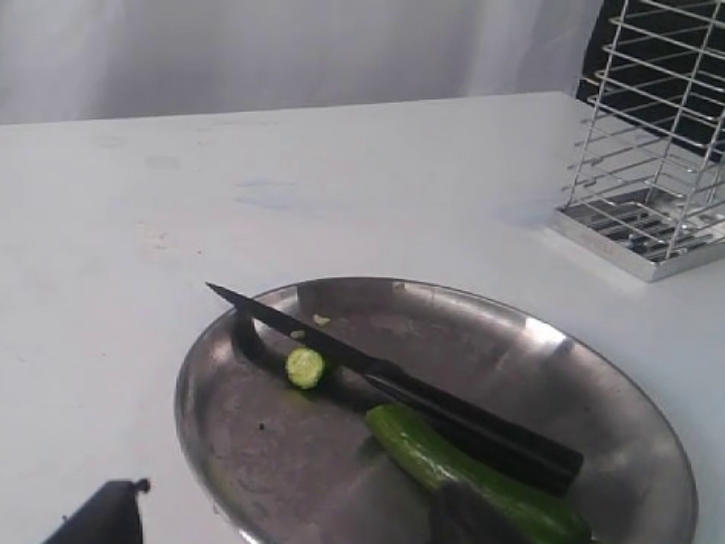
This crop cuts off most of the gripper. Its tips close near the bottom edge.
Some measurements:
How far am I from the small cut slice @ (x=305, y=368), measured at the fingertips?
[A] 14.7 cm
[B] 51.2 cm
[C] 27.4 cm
C
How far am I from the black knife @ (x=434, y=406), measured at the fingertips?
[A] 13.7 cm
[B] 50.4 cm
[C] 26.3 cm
C
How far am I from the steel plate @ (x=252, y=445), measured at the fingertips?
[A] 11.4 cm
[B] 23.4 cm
B
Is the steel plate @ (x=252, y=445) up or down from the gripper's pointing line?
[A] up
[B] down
B
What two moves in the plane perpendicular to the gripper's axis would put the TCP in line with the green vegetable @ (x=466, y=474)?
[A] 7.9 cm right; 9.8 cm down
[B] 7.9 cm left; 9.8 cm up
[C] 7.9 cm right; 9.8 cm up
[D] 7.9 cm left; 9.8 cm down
A
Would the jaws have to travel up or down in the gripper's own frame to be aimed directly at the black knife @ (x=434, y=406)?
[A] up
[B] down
B
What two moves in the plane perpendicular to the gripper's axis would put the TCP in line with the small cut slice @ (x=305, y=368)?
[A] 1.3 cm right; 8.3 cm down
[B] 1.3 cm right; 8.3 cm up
A
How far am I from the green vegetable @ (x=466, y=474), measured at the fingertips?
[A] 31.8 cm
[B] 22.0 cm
B
